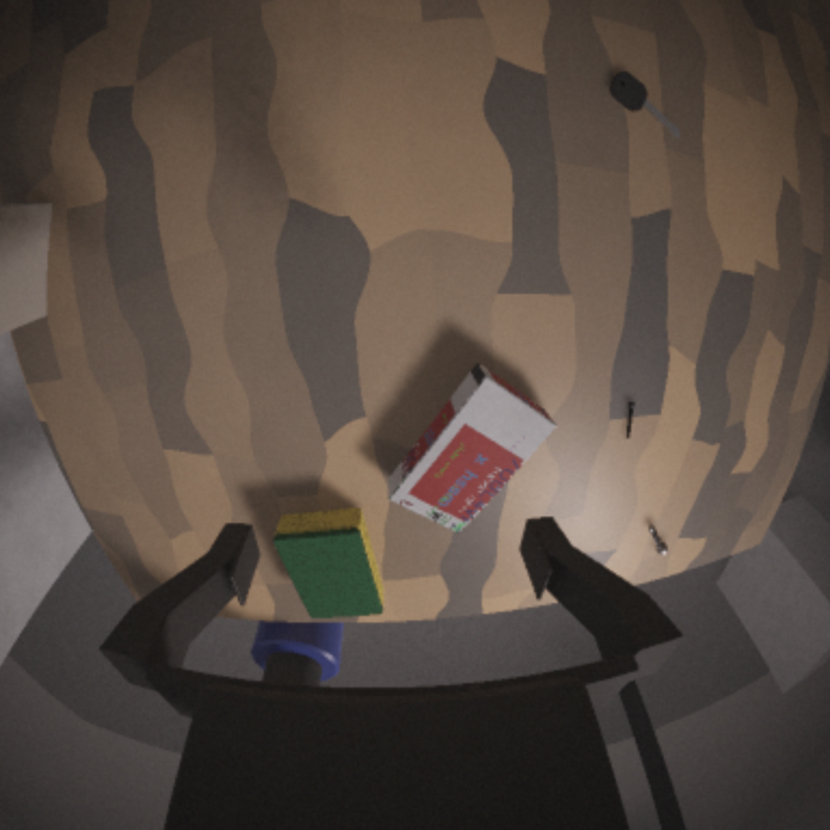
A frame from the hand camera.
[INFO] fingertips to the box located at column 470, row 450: 9.5cm
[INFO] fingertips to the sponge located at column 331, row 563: 13.1cm
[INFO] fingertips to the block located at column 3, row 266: 26.4cm
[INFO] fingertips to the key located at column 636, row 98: 26.3cm
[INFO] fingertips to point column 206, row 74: 25.0cm
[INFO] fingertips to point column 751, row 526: 42.4cm
